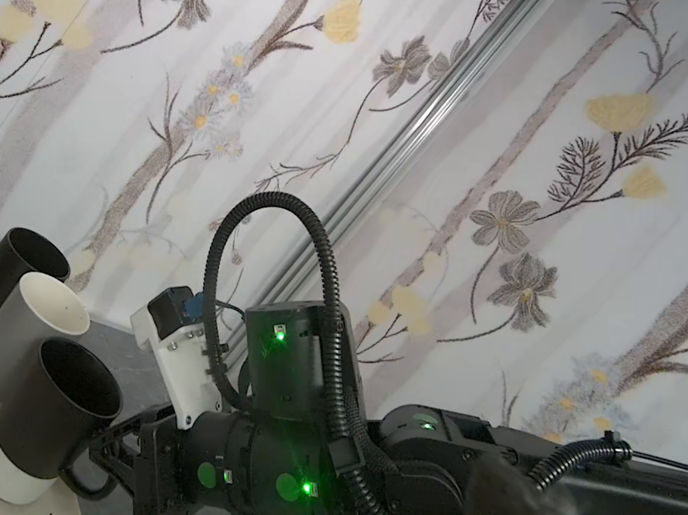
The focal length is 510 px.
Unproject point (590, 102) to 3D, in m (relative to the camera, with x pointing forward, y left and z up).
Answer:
(0.891, -0.369, 0.235)

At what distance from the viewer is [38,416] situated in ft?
1.250

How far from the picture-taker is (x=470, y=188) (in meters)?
0.931

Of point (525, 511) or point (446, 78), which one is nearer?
point (525, 511)

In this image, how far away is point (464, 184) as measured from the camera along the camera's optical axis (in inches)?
36.83

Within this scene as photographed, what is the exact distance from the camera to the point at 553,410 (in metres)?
0.792

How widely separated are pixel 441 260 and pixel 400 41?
350mm

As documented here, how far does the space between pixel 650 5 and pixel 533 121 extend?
234 millimetres

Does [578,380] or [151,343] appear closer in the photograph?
[151,343]

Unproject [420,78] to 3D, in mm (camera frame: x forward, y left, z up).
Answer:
(952, -131, 309)

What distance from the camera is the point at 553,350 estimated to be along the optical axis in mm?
812

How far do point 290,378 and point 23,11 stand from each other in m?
0.467

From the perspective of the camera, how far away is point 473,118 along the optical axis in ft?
3.173

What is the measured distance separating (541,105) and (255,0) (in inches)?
20.29

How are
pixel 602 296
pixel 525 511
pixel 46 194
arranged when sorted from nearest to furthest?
1. pixel 525 511
2. pixel 46 194
3. pixel 602 296

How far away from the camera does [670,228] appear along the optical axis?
31.54 inches

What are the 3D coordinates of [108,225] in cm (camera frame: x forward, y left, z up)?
(68.9, 34.4, 4.2)

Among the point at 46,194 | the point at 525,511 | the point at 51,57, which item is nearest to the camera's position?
the point at 525,511

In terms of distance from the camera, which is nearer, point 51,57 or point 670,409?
point 51,57

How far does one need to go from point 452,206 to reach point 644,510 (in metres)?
0.647

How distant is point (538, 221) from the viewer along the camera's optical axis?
0.870 metres

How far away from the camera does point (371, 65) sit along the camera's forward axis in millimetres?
862

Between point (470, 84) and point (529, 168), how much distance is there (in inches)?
7.56
